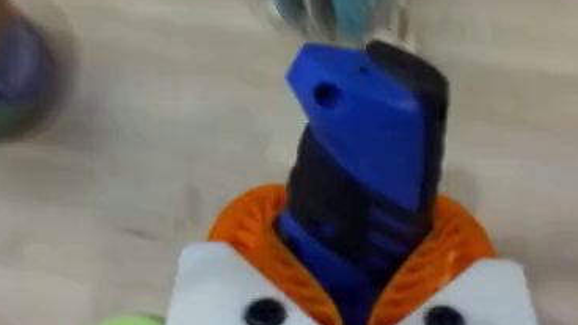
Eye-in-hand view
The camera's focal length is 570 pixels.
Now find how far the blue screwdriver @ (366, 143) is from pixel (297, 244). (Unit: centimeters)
approximately 3.6cm
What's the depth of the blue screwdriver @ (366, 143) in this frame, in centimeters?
approximately 16.1cm
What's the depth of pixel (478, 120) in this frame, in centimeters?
approximately 46.8cm
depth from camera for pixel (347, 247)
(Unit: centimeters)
approximately 16.6cm
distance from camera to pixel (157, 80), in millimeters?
approximately 513mm
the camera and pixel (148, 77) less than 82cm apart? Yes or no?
yes
